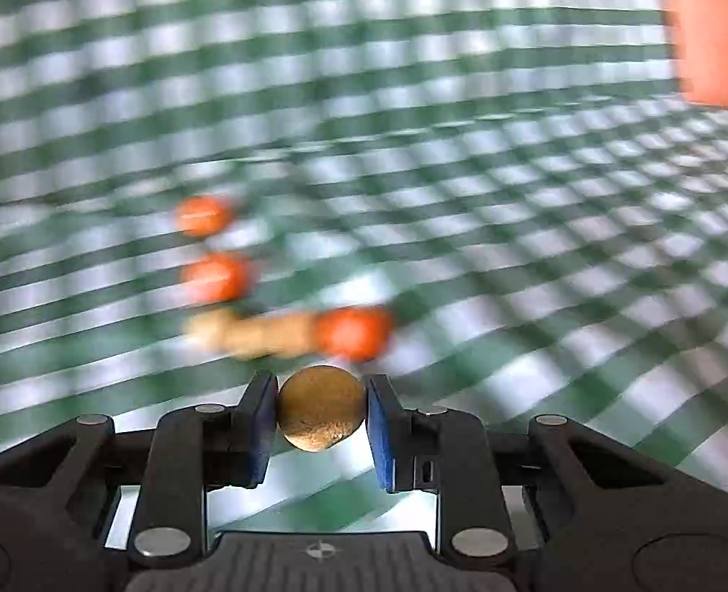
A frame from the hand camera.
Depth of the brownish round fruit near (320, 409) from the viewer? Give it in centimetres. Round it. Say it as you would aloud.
thirteen centimetres
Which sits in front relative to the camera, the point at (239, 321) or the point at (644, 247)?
the point at (239, 321)
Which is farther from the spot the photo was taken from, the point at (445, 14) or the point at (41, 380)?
the point at (445, 14)
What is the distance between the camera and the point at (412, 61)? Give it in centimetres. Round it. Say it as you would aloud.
fifty-eight centimetres
